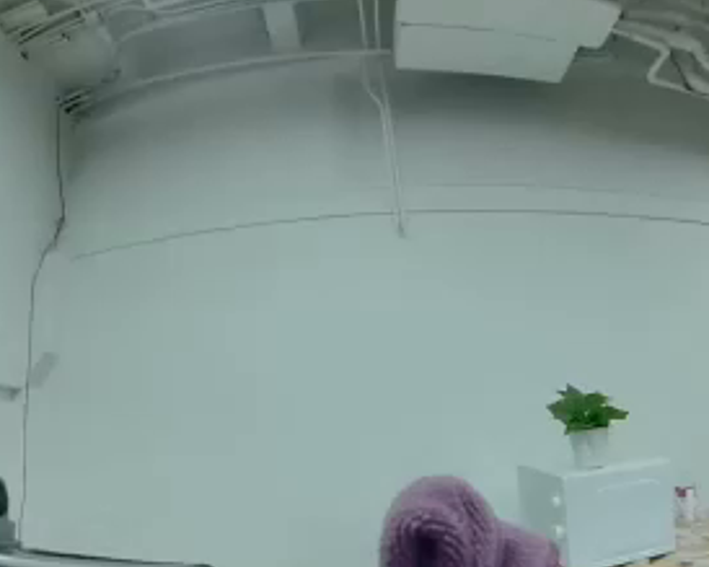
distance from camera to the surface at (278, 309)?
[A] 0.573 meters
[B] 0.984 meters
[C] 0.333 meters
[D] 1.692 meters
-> D
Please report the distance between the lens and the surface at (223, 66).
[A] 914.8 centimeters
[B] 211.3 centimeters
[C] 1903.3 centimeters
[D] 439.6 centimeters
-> B
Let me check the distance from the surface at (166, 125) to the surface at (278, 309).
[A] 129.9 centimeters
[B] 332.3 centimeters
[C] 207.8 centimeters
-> A
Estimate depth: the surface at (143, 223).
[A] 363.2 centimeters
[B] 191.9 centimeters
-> B
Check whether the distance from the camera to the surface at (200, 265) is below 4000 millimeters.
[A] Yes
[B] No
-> A
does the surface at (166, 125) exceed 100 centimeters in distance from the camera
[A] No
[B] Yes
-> B
